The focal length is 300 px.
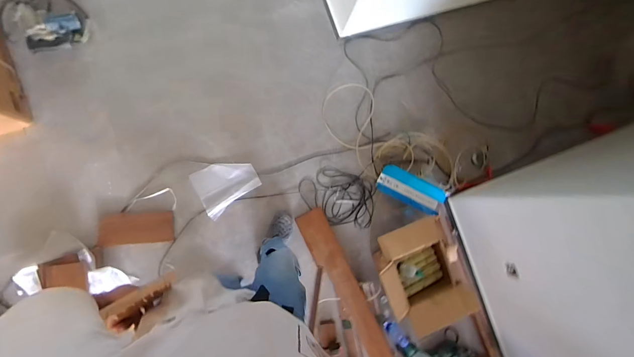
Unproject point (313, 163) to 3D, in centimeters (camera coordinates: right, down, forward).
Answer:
(-2.0, -8.1, 156.4)

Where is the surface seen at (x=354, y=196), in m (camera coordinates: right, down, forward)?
(0.201, 0.097, 1.568)

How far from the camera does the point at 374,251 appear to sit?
1534 mm

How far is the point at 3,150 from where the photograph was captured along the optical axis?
4.435 ft

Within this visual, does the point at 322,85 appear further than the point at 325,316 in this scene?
Yes

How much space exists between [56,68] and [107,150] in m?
0.423

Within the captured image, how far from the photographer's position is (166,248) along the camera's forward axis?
4.750 ft

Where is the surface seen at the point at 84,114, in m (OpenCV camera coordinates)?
(-1.104, -0.304, 1.408)

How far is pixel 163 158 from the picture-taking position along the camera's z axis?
4.786ft

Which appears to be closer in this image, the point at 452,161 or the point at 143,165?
the point at 143,165

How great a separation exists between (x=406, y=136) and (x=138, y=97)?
138.6cm

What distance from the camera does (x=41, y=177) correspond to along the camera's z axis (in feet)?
4.541

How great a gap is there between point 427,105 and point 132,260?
5.553ft

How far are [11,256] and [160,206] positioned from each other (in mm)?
675

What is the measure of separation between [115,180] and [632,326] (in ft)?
6.364

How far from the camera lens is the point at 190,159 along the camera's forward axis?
1478mm

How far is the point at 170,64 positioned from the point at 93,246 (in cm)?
95.5

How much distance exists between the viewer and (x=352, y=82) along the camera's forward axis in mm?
1636

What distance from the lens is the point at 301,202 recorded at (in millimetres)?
1539

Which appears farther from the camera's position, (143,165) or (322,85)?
(322,85)

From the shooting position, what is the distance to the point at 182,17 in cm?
153.2
